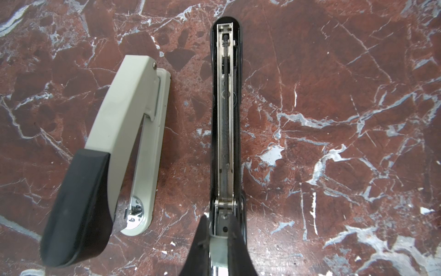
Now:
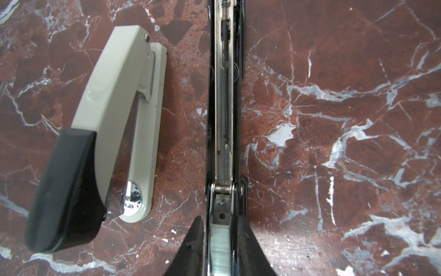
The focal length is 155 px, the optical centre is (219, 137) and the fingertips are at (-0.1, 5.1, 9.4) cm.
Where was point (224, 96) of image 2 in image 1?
[225, 122]
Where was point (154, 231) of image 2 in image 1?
[153, 243]
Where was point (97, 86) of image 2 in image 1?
[110, 110]
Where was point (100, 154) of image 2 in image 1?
[112, 173]
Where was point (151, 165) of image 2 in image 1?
[153, 181]
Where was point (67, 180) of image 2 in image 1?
[83, 199]
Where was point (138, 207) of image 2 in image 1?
[139, 221]
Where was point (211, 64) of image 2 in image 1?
[214, 93]
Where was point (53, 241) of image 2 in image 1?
[68, 256]
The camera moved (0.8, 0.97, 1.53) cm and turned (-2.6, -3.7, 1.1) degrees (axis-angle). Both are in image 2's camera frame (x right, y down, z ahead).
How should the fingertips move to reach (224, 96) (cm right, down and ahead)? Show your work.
In image 1: (225, 122)
Lens distortion: small, but non-square pixels can throw off triangulation
Estimated depth ≈ 10.6 cm
Right of the camera ≈ 0.3 cm
Down from the camera ≈ -2.6 cm
From the fingertips = (right, down, depth) − fingertips = (0.3, -2.6, 10.6) − (-0.1, 5.1, 9.4) = (0.4, -7.7, 1.2) cm
Would the fingertips close on that exact spot? no
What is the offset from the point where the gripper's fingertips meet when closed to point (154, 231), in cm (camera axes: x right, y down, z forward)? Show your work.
In image 1: (153, 243)
Lens distortion: small
Corrected for the turn = (153, 243) rotated by (2.6, 3.7, -1.1) degrees = (168, 232)
Parallax in x = 168 − 154 = 14 px
Pixels from centre = 168 − 219 = -51 px
Depth = (focal length × move right − pixels from centre × move ahead) ÷ parallax = (155 × 0.8 − (-51) × 1.53) ÷ 14 = (124 − (-78.03)) ÷ 14 = 202.03 ÷ 14 = 14.4 cm
Right of the camera ≈ -6.1 cm
Down from the camera ≈ 8.2 cm
From the fingertips = (right, down, depth) − fingertips = (-6.1, 8.2, 14.4) − (-0.1, 5.1, 9.4) = (-6.0, 3.1, 5.0) cm
Would the fingertips close on that exact spot? no
